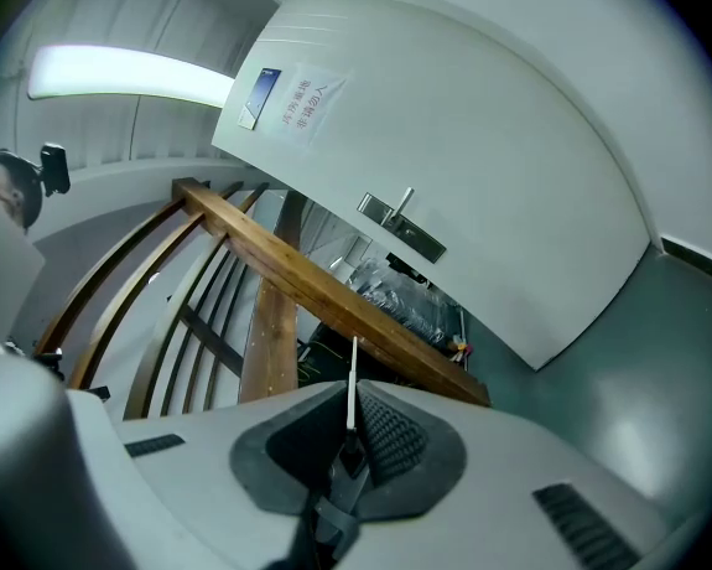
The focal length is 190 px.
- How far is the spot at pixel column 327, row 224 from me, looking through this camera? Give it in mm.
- The spot at pixel column 327, row 224 sits about 4173 millimetres away.
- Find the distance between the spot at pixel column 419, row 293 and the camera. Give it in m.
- 1.571 metres.
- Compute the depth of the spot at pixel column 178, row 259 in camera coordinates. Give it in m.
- 2.135 metres from the camera.
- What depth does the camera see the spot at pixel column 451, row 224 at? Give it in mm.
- I'd estimate 589 millimetres.
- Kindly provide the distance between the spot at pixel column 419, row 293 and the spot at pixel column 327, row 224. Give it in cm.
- About 321.2 centimetres, straight-line.
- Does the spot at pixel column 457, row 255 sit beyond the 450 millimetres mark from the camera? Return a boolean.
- true
